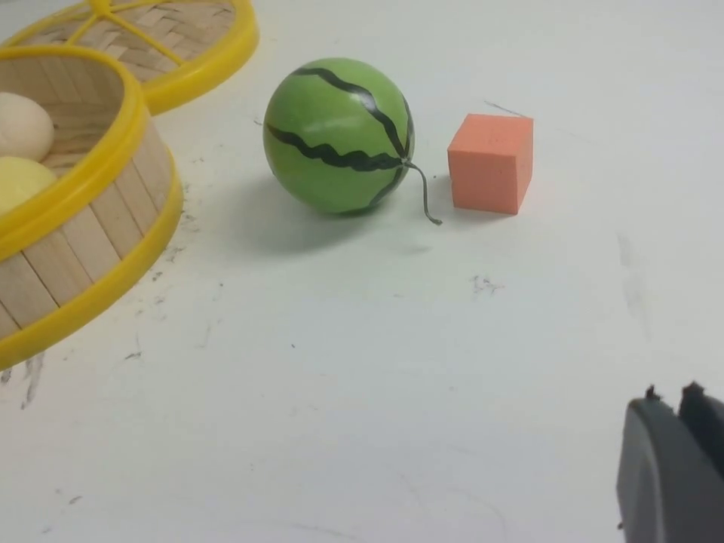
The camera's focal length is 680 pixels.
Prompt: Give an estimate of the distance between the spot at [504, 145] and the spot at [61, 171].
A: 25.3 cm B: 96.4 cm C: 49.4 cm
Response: A

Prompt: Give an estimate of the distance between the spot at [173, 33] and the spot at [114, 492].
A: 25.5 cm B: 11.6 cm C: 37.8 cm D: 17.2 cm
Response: C

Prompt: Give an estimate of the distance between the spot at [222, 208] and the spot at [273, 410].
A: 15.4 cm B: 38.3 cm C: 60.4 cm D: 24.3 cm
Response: A

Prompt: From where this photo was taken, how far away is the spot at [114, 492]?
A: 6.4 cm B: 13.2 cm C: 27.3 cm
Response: C

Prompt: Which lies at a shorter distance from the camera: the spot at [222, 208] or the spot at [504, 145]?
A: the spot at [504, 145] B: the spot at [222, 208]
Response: A

